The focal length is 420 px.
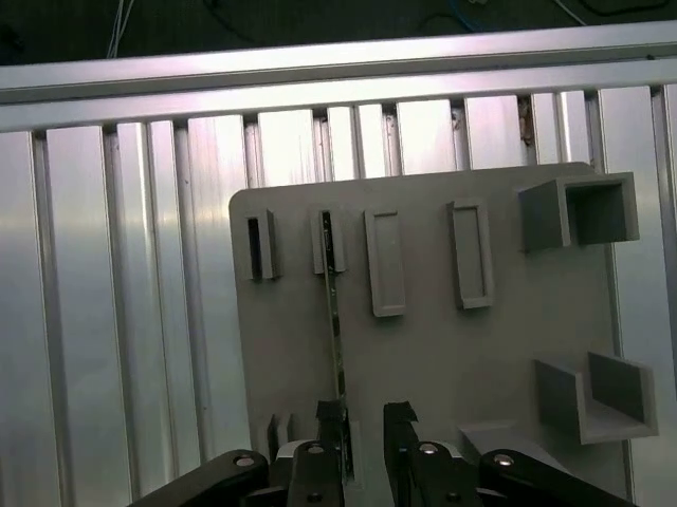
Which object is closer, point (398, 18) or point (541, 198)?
point (541, 198)

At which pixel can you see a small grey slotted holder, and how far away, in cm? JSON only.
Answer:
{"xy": [318, 251], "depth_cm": 20.9}

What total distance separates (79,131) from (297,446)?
0.216 meters

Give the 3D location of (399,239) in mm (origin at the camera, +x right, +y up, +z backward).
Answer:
(32, 10, -219)

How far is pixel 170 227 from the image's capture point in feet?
0.768

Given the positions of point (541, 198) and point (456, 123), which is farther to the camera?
point (456, 123)

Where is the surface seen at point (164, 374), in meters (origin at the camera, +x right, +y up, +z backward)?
(-0.098, -0.065, -0.234)

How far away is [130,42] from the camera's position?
1.050 meters

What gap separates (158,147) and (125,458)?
0.176 metres

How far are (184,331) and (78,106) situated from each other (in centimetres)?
13.9

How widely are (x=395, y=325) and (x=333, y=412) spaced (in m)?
0.095

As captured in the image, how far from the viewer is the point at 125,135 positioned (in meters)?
0.233

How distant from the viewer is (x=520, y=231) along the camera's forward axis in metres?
0.230

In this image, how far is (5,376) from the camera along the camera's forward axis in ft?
0.757

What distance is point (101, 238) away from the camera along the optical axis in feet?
0.764

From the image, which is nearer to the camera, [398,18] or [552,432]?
[552,432]

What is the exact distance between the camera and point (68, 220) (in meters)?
0.233

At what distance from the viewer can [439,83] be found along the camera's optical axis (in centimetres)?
23.7
